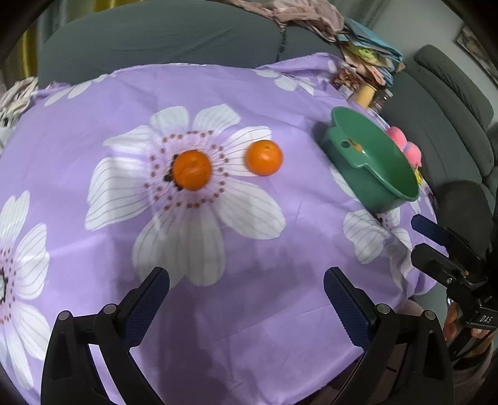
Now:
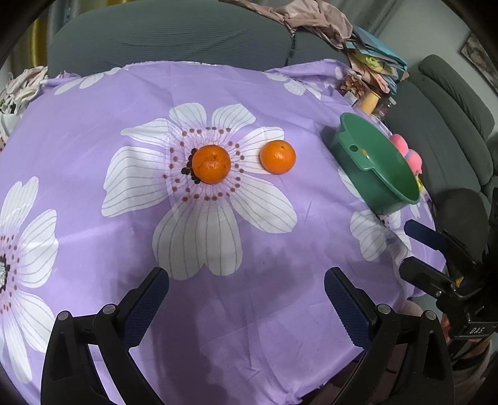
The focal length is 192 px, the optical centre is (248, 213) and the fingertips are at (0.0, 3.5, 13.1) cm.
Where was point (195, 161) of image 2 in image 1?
[176, 168]
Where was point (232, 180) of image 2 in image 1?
[216, 185]
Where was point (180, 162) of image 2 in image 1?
[162, 169]
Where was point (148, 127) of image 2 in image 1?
[130, 135]
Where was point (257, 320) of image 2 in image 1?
[241, 331]
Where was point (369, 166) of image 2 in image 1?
[362, 163]
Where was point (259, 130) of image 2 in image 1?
[243, 131]
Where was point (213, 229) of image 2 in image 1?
[195, 238]
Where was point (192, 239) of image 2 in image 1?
[173, 249]
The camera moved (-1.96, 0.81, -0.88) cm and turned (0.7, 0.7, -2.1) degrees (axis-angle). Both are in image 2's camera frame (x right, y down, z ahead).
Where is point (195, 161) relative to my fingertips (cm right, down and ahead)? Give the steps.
Same point in image 1: (176, 168)
Lens distortion: too large to triangulate
Depth ≈ 19.4 cm
Right of the camera ≈ -5.6 cm
Down from the camera ≈ -5.5 cm
Offset = (right, down, depth) − fingertips = (-5.6, -5.5, 19.4) − (0.0, 3.5, 13.1) = (-5.6, -9.0, 6.3) cm
Is that point where the fingertips would close? no
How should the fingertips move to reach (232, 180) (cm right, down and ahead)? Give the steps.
Same point in image 1: (216, 185)
Lens distortion: small
Corrected for the turn = (216, 185) rotated by (-0.7, -0.7, 2.1) degrees = (215, 186)
Disparity in x = 215 − 232 = -17 px
Pixels from centre = 215 − 248 = -33 px
Depth = (focal length × move right − pixels from centre × move ahead) ÷ disparity = (192 × (-1.96) − (-33) × (-0.88)) ÷ (-17) = (-376.32 − 29.04) ÷ (-17) = -405.36 ÷ (-17) = 23.8 cm
Right of the camera = (x − centre x) × depth ÷ focal length = (232 − 248) × 23.8 ÷ 192 = -2.0 cm
Down from the camera = (y − centre y) × depth ÷ focal length = (180 − 213) × 23.8 ÷ 192 = -4.1 cm
Offset = (right, down, depth) − fingertips = (-2.0, -4.1, 23.8) − (0.0, 3.5, 13.1) = (-2.0, -7.6, 10.7) cm
Is that point where the fingertips would close? no
